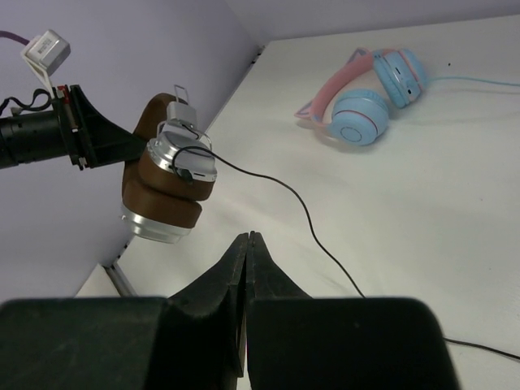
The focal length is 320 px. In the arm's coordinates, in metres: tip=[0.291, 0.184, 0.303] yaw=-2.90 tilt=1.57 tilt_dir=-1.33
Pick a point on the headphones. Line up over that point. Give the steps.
Headphones: at (360, 111)
Spot straight below the gripper: (410, 360)
Error right in the image ≈ 0.043 m (measured parallel to the ground, though from here the point appears left of the landing spot)
Error up in the image ≈ 0.290 m
Image right, in the arm's axes = (cos(yaw), sin(yaw)) = (cos(-2.90), sin(-2.90)) = (-0.971, -0.239)
Image up, in the arm's axes = (-sin(yaw), cos(yaw)) = (0.239, -0.971)
Move = error right × image right + error up × image up = 0.043 × (-0.971, -0.239) + 0.290 × (0.239, -0.971) = (0.028, -0.292) m
New position = tip + move = (0.291, 0.184) + (0.028, -0.292) = (0.319, -0.108) m
Distance to move = √(0.028² + (-0.292)²) = 0.293 m
Lined up before moving (within 0.02 m)? 0.293 ≥ 0.02, so no
